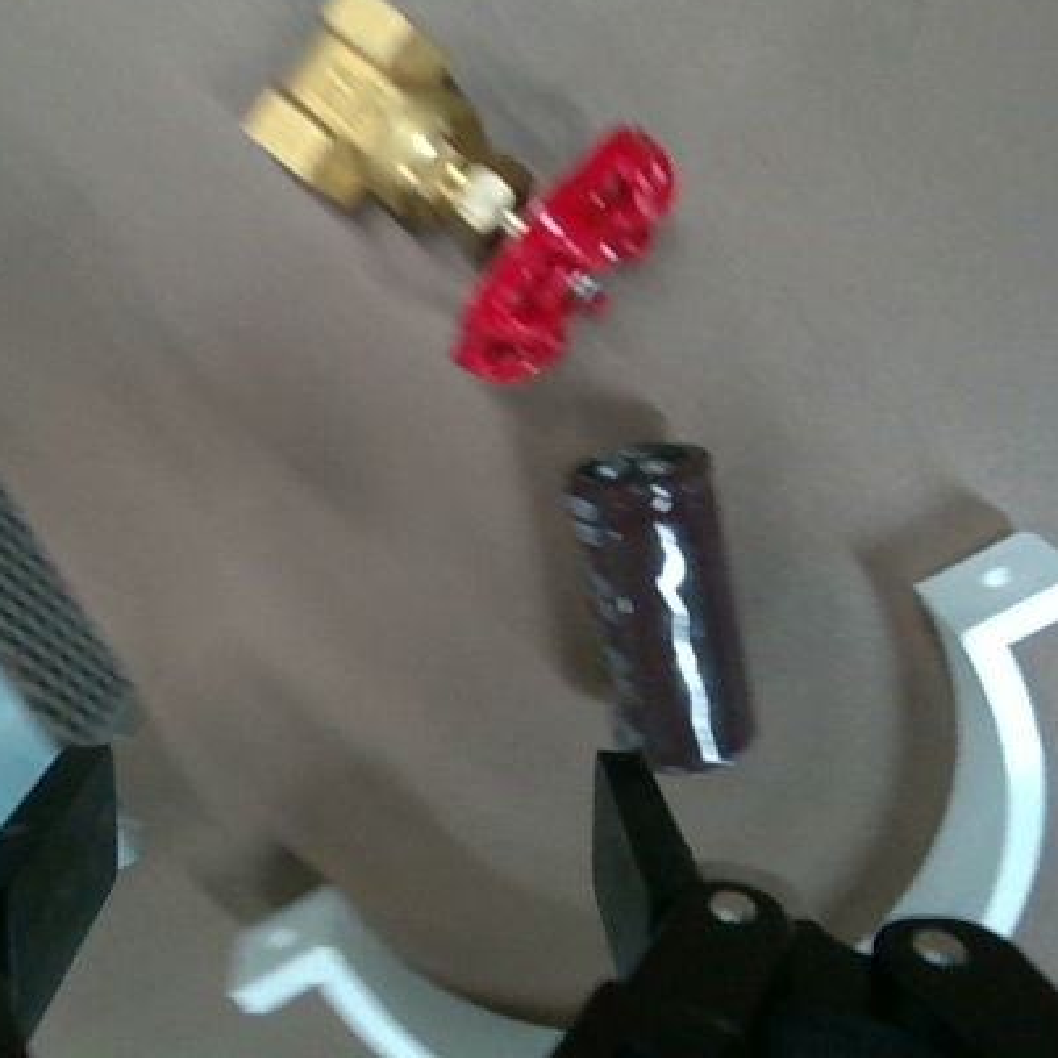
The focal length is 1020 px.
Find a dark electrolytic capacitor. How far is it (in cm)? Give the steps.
Position in the image: (646, 506)
Edge pixels: (633, 446), (688, 770)
Apparent span = √((688 - 633)² + (770 - 446)²) = 329 px
Real span ≈ 6.6 cm
Distance = focal length · real span / apparent span = 1020 · 6.6 / 329 = 20.5 cm
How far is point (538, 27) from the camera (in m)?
0.20
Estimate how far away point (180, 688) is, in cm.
23.7
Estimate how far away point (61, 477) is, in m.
0.23
